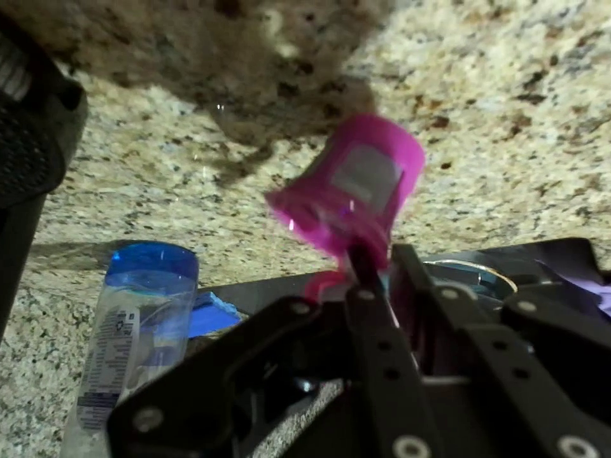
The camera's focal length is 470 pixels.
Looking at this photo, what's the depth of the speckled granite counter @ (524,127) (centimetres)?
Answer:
About 19.1 cm
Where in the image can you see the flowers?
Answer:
Not in frame
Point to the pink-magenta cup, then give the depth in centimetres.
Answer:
(356,171), 16.4 cm
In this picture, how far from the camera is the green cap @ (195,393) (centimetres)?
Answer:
Not in frame
